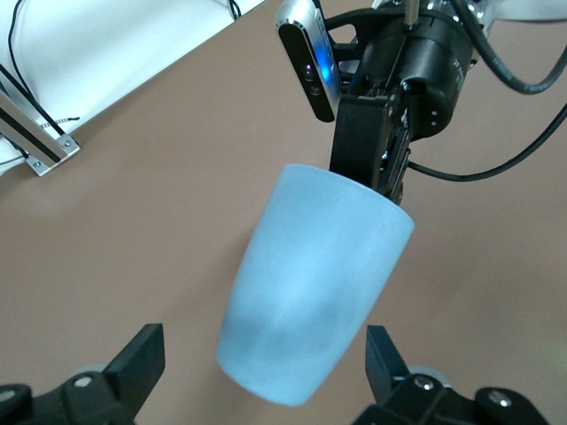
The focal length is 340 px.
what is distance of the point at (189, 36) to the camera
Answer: 69.3 cm
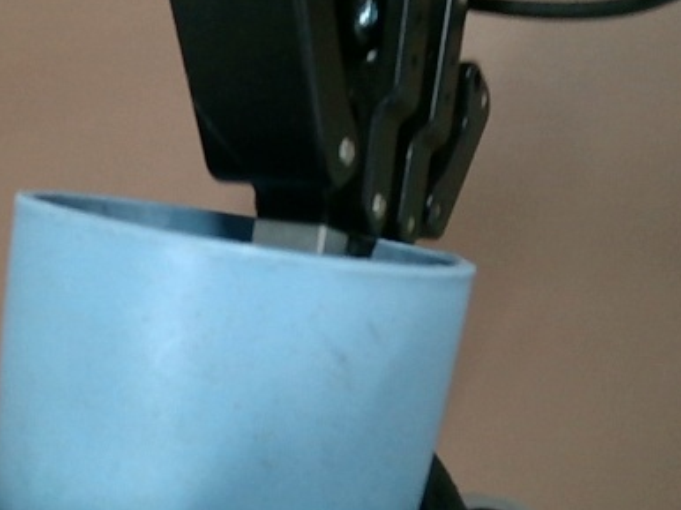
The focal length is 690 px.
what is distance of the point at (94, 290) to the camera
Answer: 8.8 cm
